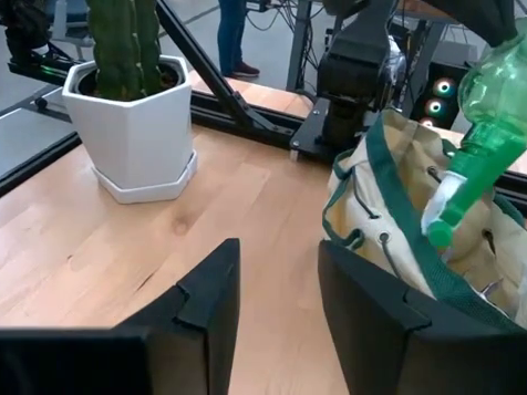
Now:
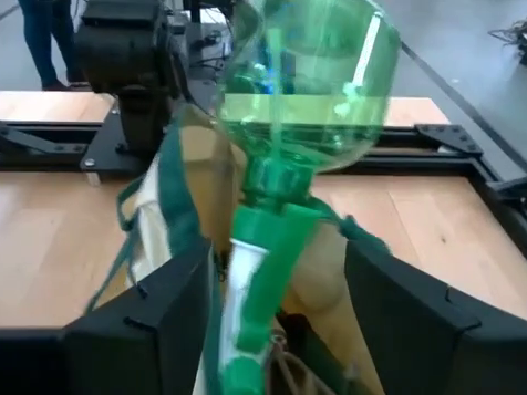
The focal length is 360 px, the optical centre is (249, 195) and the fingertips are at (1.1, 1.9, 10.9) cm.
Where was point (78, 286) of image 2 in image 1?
[279, 218]
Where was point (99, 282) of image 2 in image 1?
[292, 220]
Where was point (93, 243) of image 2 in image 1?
[289, 196]
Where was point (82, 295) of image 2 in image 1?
[282, 223]
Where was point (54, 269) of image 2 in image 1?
[264, 205]
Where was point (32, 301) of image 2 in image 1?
[250, 219]
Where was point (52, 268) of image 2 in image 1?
[262, 204]
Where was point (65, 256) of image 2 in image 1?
[271, 199]
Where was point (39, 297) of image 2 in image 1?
[254, 218]
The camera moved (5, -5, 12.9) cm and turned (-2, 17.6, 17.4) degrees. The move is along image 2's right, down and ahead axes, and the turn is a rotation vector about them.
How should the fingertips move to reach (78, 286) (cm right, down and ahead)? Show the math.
In image 1: (279, 218)
Lens distortion: small
With the camera's turn undone = (279, 218) rotated by (2, -17.6, -17.4) degrees = (173, 213)
Parallax in x = 173 - 78 = 95 px
Pixels from centre = 173 - 249 = -76 px
Depth = (focal length * move right - pixels from centre * move ahead) / parallax = (360 * 5 - (-76) * 12.9) / 95 = (1800 - (-980.4)) / 95 = 2780.4 / 95 = 29.3 cm
Right of the camera ≈ -14.1 cm
Down from the camera ≈ 7.4 cm
Offset = (right, down, depth) - fingertips = (-14.1, 7.4, 29.3) - (1.1, 1.9, 10.9) = (-15.2, 5.5, 18.4) cm
Is that point where the fingertips would close? no
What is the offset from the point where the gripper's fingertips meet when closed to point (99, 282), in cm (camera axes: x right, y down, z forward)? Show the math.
In image 1: (292, 220)
Lens distortion: small
With the camera's turn undone = (292, 220) rotated by (2, -17.6, -17.4) degrees = (186, 210)
Parallax in x = 186 - 99 = 87 px
Pixels from centre = 186 - 249 = -63 px
Depth = (focal length * move right - pixels from centre * move ahead) / parallax = (360 * 5 - (-63) * 12.9) / 87 = (1800 - (-812.7)) / 87 = 2612.7 / 87 = 30.0 cm
Right of the camera = (x - centre x) * depth / focal length = (99 - 249) * 30.0 / 360 = -12.5 cm
Down from the camera = (y - centre y) * depth / focal length = (282 - 195) * 30.0 / 360 = 7.2 cm
Offset = (right, down, depth) - fingertips = (-12.5, 7.2, 30.0) - (1.1, 1.9, 10.9) = (-13.6, 5.3, 19.1) cm
Is that point where the fingertips would close? no
